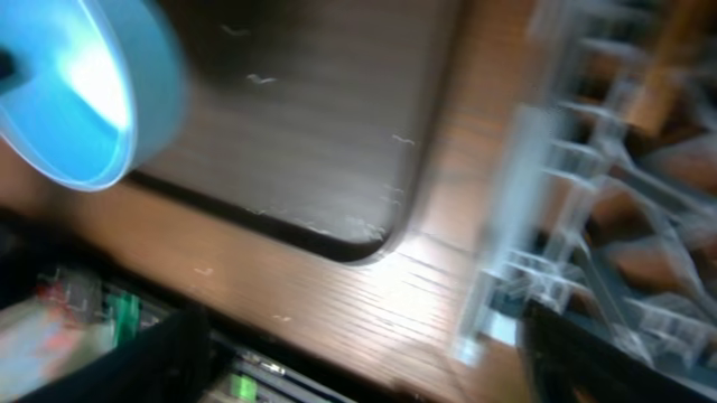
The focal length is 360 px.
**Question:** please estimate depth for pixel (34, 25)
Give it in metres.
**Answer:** I'd estimate 0.206 metres.

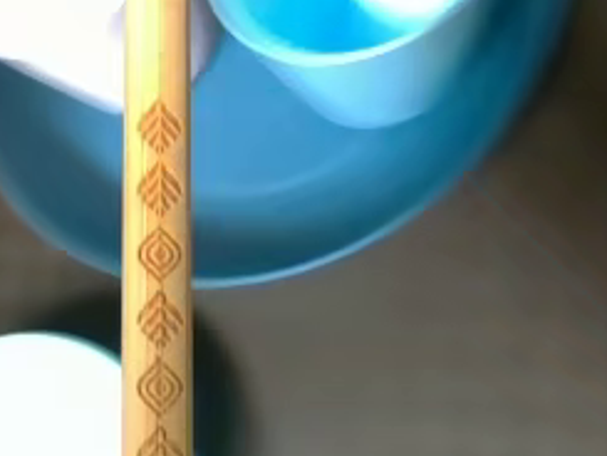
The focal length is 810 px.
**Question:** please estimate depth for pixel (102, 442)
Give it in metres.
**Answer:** I'd estimate 0.295 metres.

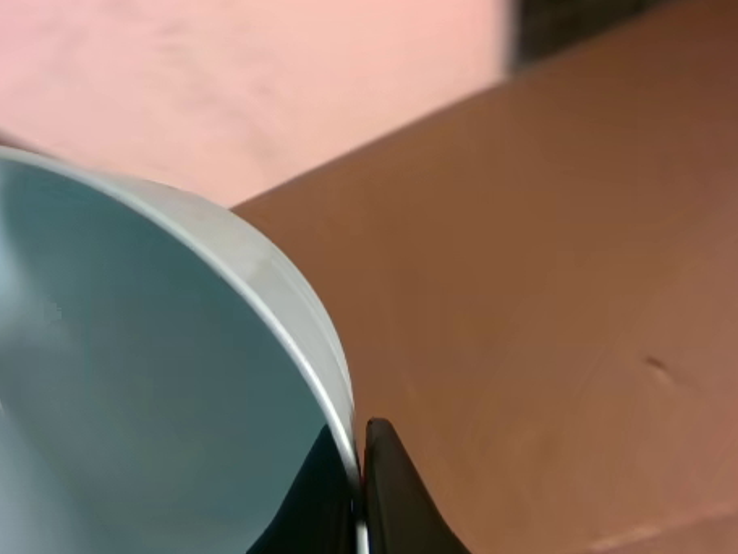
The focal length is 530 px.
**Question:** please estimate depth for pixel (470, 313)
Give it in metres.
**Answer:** I'd estimate 0.461 metres.

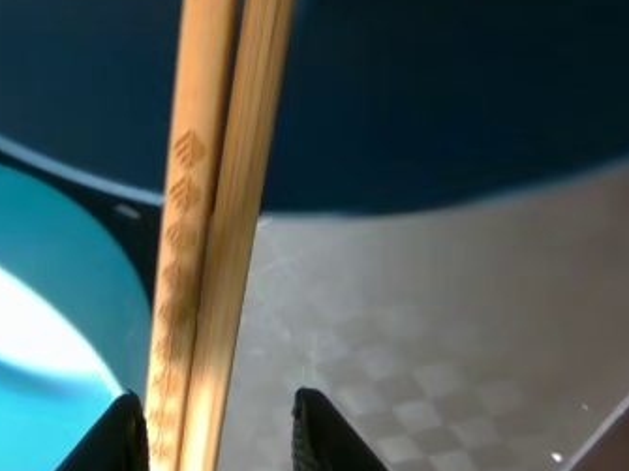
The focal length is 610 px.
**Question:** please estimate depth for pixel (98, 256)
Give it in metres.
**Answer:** I'd estimate 0.147 metres.

